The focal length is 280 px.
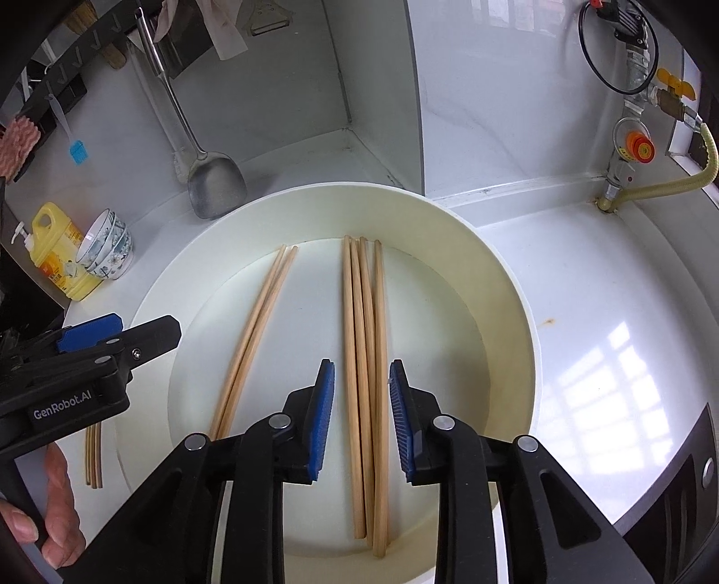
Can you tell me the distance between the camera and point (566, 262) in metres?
0.228

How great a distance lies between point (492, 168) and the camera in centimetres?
22.7

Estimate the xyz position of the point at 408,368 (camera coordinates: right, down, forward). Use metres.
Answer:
(0.032, 0.042, 0.180)

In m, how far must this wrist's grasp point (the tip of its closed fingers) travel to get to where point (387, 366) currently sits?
0.056

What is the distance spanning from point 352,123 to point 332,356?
0.388 metres

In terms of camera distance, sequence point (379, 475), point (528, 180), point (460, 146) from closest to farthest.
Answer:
point (379, 475) → point (460, 146) → point (528, 180)

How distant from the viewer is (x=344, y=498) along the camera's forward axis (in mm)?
139

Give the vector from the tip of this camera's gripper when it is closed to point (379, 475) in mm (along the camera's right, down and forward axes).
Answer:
(10, 61, 9)

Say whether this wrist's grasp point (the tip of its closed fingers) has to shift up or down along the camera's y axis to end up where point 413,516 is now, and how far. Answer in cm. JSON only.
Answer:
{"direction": "down", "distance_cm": 8.9}

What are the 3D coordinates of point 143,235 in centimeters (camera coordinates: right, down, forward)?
(-43.0, -13.9, 40.8)

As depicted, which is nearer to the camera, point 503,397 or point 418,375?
point 503,397

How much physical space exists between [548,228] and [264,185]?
0.410m

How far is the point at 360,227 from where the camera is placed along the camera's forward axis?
0.238m

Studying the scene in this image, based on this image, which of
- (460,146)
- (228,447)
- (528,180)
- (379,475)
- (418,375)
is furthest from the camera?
(528,180)

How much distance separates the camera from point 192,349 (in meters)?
0.218

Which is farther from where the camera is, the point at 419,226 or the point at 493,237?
the point at 493,237

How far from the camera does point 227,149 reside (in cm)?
36.4

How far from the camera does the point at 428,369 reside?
178mm

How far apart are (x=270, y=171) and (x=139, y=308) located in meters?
0.330

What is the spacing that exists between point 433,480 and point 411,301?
6.07 inches

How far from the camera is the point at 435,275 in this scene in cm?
21.6

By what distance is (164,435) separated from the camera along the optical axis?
6.64 inches

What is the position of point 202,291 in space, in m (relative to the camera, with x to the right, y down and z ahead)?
(-0.154, -0.014, 0.238)

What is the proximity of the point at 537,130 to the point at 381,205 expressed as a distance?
0.616 feet

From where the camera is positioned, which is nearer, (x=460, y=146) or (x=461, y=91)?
(x=461, y=91)

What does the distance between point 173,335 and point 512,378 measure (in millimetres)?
187

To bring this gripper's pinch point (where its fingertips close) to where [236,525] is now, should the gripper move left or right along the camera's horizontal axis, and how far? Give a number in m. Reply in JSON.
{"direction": "left", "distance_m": 0.028}
